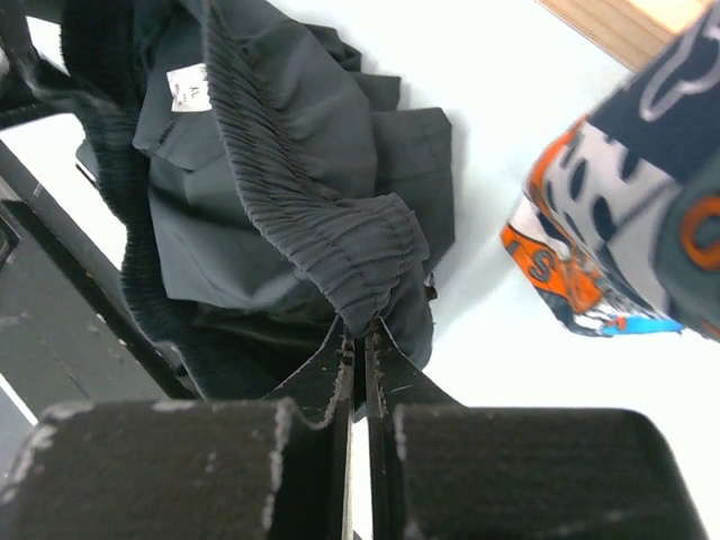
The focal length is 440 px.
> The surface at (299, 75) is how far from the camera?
It's about 8.2 inches away.
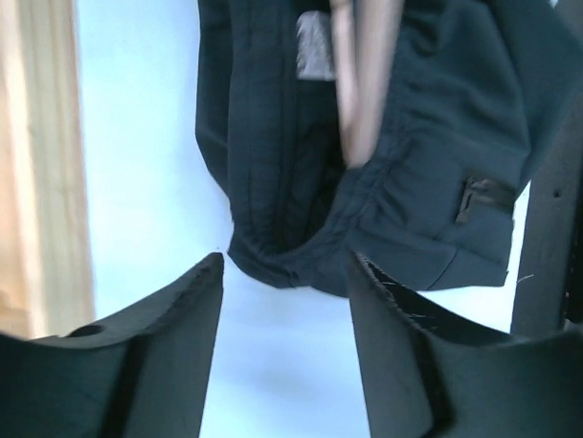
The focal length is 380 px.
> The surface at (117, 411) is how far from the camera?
It's about 2.5 inches away.
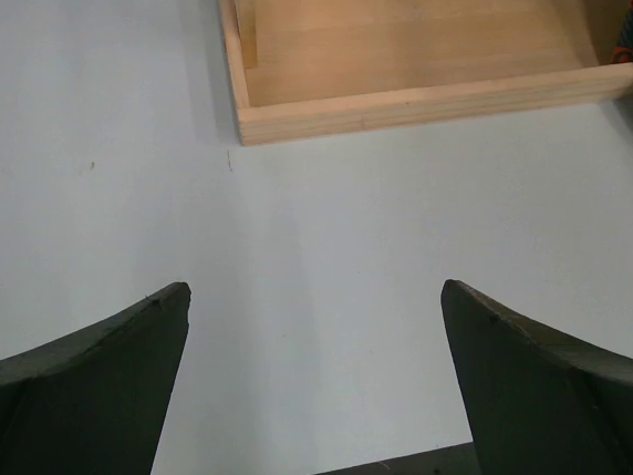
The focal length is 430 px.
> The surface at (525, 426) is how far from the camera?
It's about 3.5 inches away.
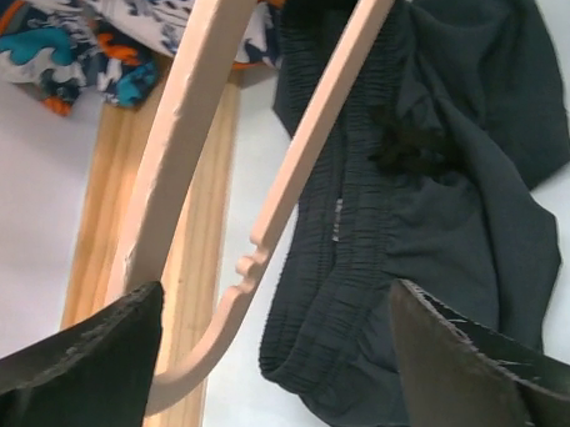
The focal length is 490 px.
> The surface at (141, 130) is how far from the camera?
It's about 27.2 inches away.
